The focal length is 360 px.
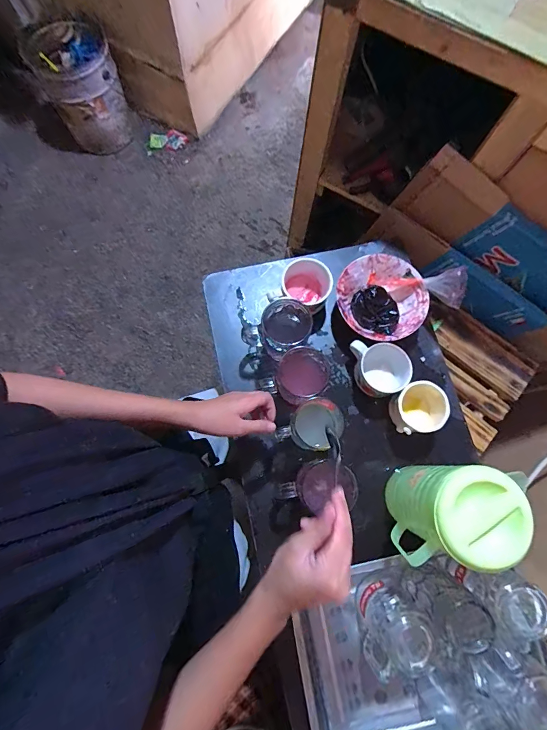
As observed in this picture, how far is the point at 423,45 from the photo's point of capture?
47.8 cm

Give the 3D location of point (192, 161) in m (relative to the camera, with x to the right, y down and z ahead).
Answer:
(-0.355, -0.888, 1.583)

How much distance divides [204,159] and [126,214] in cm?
40.8

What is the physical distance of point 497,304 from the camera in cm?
74.2

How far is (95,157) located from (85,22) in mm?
477

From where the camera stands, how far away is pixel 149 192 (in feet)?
5.080

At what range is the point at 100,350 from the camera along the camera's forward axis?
1378mm

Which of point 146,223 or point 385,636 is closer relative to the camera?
point 385,636

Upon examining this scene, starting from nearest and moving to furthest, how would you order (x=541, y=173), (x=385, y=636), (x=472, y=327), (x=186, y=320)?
(x=385, y=636), (x=541, y=173), (x=472, y=327), (x=186, y=320)

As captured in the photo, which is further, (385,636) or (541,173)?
(541,173)

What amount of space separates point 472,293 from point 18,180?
1.846 m

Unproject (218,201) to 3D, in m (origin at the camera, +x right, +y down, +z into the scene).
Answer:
(-0.230, -0.676, 1.507)

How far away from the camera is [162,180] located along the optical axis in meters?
1.561

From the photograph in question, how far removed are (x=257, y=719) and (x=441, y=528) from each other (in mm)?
919

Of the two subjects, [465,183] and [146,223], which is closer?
[465,183]

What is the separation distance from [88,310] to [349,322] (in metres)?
1.178

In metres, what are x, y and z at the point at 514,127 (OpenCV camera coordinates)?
(0.335, -0.330, 0.505)

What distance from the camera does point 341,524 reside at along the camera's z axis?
334 mm

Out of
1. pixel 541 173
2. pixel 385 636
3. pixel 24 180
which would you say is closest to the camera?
pixel 385 636

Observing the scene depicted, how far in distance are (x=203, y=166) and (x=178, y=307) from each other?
2.122 ft

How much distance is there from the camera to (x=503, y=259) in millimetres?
672

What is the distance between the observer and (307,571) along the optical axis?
32.7 cm

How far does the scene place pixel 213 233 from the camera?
1464 millimetres
